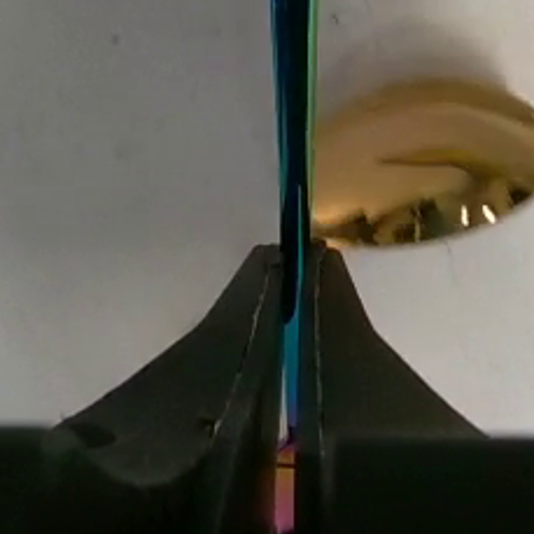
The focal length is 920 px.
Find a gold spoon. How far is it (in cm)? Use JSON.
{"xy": [425, 159], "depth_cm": 16.3}
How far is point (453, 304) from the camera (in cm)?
20.1
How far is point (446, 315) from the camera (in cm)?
20.3
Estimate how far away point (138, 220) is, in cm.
17.9
